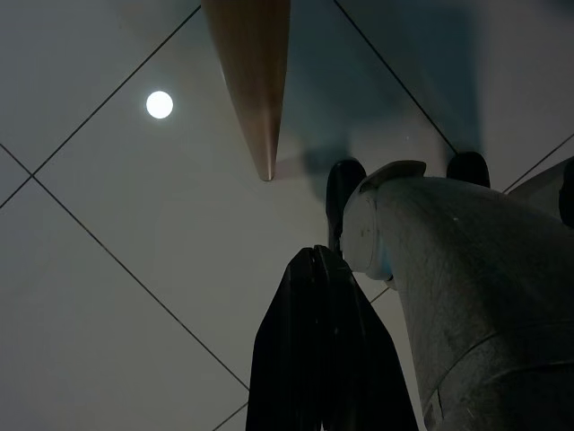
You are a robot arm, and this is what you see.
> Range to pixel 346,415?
Roughly 2.5 inches.
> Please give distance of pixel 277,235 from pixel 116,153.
Roughly 12.2 inches.
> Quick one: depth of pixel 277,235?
Roughly 25.3 inches.
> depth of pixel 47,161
Roughly 24.7 inches.
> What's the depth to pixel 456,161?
Roughly 23.5 inches.
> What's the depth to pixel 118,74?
Roughly 23.1 inches.
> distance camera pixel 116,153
Roughly 24.4 inches.
